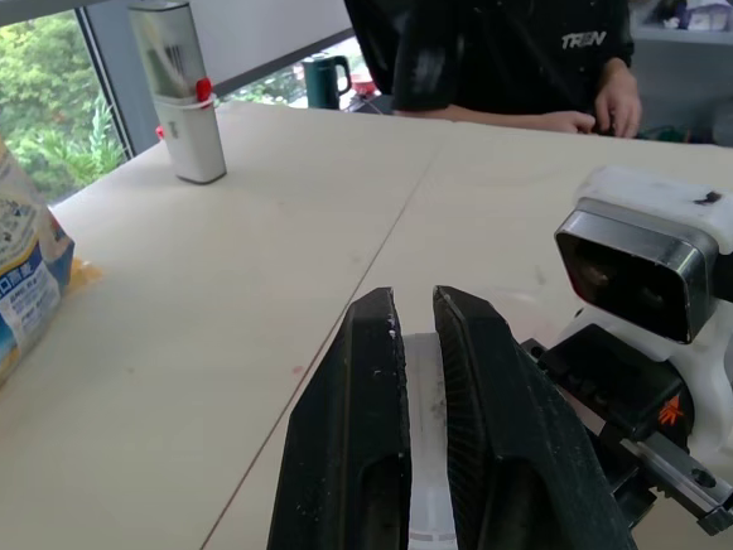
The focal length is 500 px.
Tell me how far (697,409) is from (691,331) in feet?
0.145

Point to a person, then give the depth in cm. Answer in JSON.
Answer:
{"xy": [502, 39], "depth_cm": 86.8}

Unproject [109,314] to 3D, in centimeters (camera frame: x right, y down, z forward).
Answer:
(-21.0, 3.2, 40.3)

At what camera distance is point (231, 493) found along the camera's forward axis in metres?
0.282

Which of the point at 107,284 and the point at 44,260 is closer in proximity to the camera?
the point at 44,260

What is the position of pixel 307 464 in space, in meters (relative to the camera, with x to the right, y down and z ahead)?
(-0.007, 0.023, 0.061)

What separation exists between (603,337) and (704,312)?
43mm

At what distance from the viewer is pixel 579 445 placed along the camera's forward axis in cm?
6.4

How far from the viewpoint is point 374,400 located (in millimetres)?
66

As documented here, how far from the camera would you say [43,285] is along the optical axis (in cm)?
35.3

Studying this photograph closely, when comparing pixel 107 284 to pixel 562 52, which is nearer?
pixel 107 284

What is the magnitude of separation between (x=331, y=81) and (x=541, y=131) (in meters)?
0.880

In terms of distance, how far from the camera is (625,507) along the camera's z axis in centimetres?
16.3

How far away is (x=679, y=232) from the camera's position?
13.5 centimetres

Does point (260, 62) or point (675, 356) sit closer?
point (675, 356)

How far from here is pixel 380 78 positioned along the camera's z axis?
3.588 ft

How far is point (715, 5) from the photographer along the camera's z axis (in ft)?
3.940

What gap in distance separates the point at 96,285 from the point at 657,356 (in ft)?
1.394
